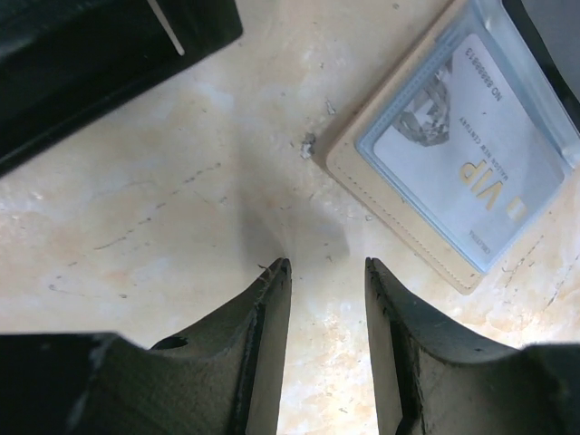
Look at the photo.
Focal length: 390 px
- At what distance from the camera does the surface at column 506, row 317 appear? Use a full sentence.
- The z-distance from the camera to the surface at column 506, row 317 is 0.201 meters.
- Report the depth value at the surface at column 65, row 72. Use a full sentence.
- The estimated depth of the surface at column 65, row 72 from the camera is 0.082 meters.
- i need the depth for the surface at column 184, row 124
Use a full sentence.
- The surface at column 184, row 124 sits 0.126 meters from the camera.
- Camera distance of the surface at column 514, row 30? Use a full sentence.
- The distance between the lens and the surface at column 514, row 30 is 0.134 meters.
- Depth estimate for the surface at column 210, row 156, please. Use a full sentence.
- Measured from the camera, the surface at column 210, row 156 is 0.132 meters away.
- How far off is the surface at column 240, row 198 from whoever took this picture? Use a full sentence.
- The camera sees the surface at column 240, row 198 at a depth of 0.139 meters.
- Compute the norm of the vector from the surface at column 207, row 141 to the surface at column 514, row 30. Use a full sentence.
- The vector from the surface at column 207, row 141 to the surface at column 514, row 30 has a length of 0.116 meters.
